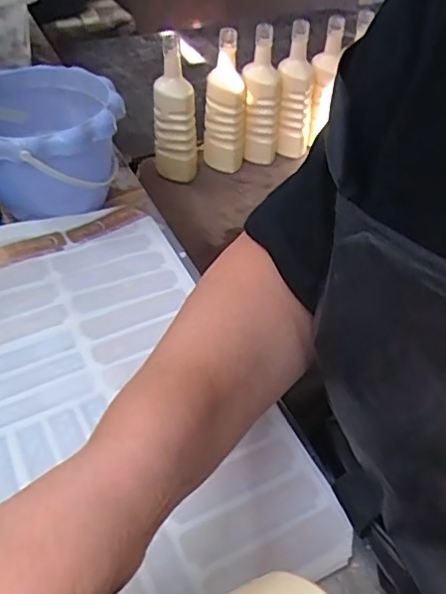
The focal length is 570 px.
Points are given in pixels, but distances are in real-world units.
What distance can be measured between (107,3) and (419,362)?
2.396 m

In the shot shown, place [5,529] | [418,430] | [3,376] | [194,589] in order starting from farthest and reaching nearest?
[3,376], [194,589], [418,430], [5,529]

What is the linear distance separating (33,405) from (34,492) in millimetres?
224

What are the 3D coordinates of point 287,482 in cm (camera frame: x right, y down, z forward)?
(4.3, 12.5, 38.2)

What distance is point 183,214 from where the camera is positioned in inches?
41.52

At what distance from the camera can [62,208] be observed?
1.824ft

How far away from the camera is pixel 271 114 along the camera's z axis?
113.2 centimetres

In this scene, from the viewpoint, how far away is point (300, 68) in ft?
3.571

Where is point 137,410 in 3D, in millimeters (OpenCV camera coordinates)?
(-36, 48, 241)

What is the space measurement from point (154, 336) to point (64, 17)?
6.180 ft

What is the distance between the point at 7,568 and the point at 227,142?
3.328ft

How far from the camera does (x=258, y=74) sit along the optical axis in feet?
3.499

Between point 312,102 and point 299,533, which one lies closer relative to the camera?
point 299,533

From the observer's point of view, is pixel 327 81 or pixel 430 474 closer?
pixel 430 474

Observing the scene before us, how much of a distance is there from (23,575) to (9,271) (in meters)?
0.367

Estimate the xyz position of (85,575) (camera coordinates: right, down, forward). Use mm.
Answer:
(-44, 90, 186)

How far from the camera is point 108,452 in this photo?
222mm

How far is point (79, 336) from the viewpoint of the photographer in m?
0.469

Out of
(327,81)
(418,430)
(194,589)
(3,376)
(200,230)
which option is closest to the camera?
(418,430)

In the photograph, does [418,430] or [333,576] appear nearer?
[418,430]

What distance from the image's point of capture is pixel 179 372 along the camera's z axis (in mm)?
267

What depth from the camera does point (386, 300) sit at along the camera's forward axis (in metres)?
0.241

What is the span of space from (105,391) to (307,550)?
181mm
